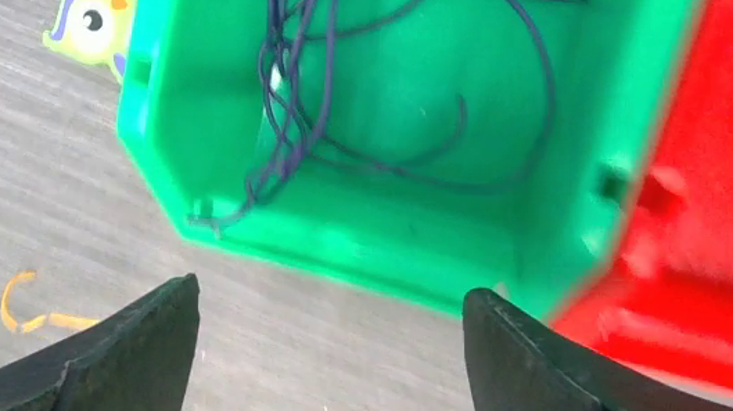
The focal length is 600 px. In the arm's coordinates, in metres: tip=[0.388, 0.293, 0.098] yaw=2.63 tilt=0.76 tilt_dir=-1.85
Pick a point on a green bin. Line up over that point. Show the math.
Green bin: at (420, 242)
Where the gripper would land: (354, 265)
Error right in the image ≈ 0.020 m
Error up in the image ≈ 0.008 m
Image right, in the arm's axes = (cos(yaw), sin(yaw)) = (cos(2.63), sin(2.63)) = (-0.872, 0.490)
Image up, in the arm's axes = (-sin(yaw), cos(yaw)) = (-0.490, -0.872)
Move = error right * image right + error up * image up = 0.020 * (-0.872, 0.490) + 0.008 * (-0.490, -0.872) = (-0.021, 0.003) m
New position = tip + move = (0.388, 0.293) + (-0.021, 0.003) = (0.367, 0.296) m
Distance to move = sqrt((-0.021)^2 + 0.003^2) = 0.021 m
Lined up to begin with (within 0.02 m)? 0.021 >= 0.02, so no
